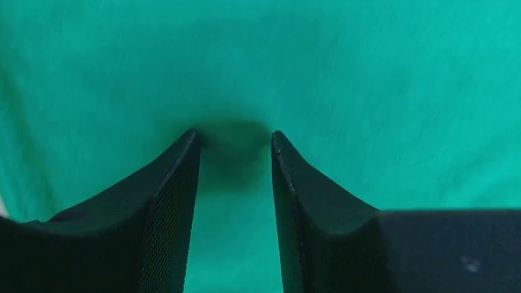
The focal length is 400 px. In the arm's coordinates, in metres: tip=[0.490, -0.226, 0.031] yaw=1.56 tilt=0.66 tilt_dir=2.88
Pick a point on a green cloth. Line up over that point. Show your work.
Green cloth: pixel (428, 99)
Where the gripper would land: (229, 131)
Error right in the picture ≈ 0.082 m
Error up in the picture ≈ 0.011 m
Picture right, in the arm's axes = (cos(yaw), sin(yaw)) = (cos(1.56), sin(1.56)) = (0.011, 1.000)
Picture up, in the arm's axes = (-sin(yaw), cos(yaw)) = (-1.000, 0.011)
Move = error right × picture right + error up × picture up = 0.082 × (0.011, 1.000) + 0.011 × (-1.000, 0.011) = (-0.010, 0.082) m
Target = tip + move = (0.490, -0.226) + (-0.010, 0.082) = (0.480, -0.144) m
Length of the move = √((-0.010)² + 0.082²) = 0.083 m
Already lined up (within 0.02 m)? 0.083 ≥ 0.02, so no
